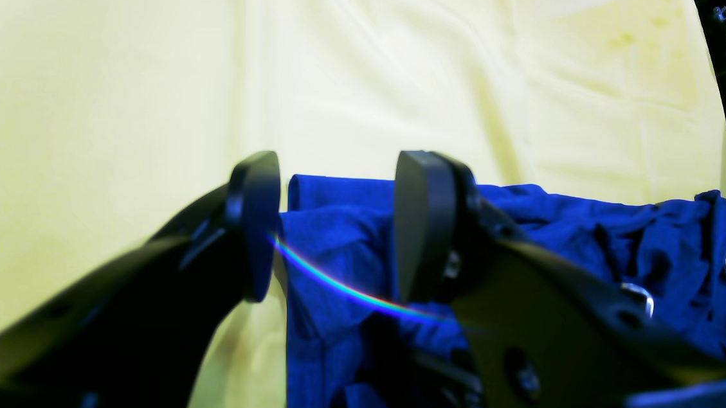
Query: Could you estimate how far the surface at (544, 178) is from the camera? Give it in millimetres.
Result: 342 mm, roughly.
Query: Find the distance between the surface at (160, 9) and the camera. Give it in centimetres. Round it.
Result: Approximately 19 cm.
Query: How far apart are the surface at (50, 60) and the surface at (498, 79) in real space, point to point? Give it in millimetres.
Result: I get 325 mm.
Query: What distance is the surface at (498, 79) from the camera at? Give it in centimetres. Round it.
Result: 32 cm from the camera.
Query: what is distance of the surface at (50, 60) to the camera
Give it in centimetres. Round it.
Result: Roughly 17 cm.
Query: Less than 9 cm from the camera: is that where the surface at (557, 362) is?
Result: yes
